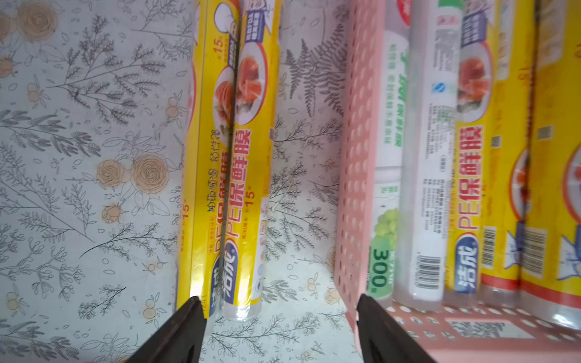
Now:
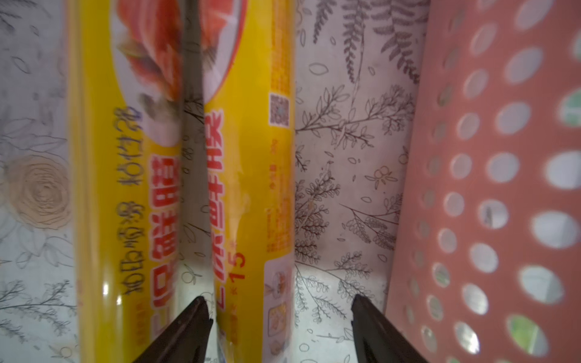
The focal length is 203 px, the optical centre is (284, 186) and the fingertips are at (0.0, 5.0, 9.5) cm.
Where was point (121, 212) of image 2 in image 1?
[209, 173]
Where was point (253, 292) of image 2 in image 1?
[256, 211]
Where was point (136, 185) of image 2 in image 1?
[216, 162]
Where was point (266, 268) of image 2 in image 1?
[262, 200]
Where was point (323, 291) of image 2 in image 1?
[300, 231]
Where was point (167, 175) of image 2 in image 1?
[225, 159]
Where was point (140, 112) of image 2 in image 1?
[219, 132]
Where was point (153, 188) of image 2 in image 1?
[221, 164]
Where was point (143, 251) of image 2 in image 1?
[216, 192]
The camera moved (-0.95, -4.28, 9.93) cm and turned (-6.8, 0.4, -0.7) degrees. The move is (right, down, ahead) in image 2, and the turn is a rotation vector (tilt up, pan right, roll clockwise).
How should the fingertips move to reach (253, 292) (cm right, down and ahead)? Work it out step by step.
Match in image 1: (256, 211)
Lens distortion: small
Corrected for the turn = (256, 211) rotated by (6.8, -0.4, 0.7) degrees = (255, 186)
Shift in y = 186 - 292 = -106 px
Pixels from centre = 186 - 186 = 0 px
Depth = (focal length * move down - pixels from centre * move ahead) / shift = (203 * (-4.28) - 0 * 9.93) / (-106) = (-868.84 - 0) / (-106) = -868.84 / (-106) = 8.2 cm
Right of the camera ≈ -1.2 cm
Down from the camera ≈ 4.0 cm
Offset = (right, down, depth) - fingertips = (-1.2, 4.0, 8.2) - (0.0, 5.0, 9.5) = (-1.2, -1.0, -1.3) cm
If I closed now, would that point be between the fingertips? maybe
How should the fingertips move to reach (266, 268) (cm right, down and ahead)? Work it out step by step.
Match in image 1: (262, 200)
Lens distortion: small
Corrected for the turn = (262, 200) rotated by (6.8, -0.4, 0.7) degrees = (261, 176)
Shift in y = 176 - 268 = -92 px
Pixels from centre = 176 - 186 = -10 px
Depth = (focal length * move down - pixels from centre * move ahead) / shift = (203 * (-4.28) - (-10) * 9.93) / (-92) = (-868.84 - (-99.3)) / (-92) = -769.54 / (-92) = 8.4 cm
Right of the camera ≈ -0.7 cm
Down from the camera ≈ 3.1 cm
Offset = (right, down, depth) - fingertips = (-0.7, 3.1, 8.4) - (0.0, 5.0, 9.5) = (-0.7, -1.9, -1.1) cm
If I closed now, would that point be between the fingertips? no
